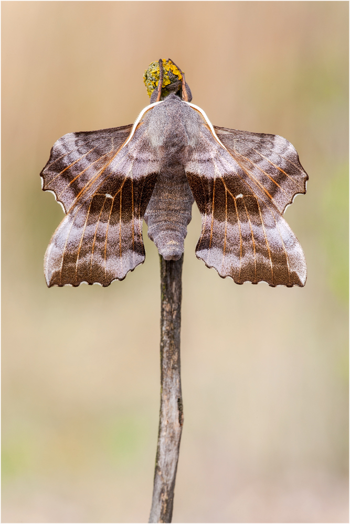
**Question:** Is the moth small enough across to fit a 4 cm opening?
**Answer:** no

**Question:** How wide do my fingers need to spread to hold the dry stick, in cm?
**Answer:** 0.5 cm or so.

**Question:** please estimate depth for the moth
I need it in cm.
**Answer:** Maybe 13.5 cm.

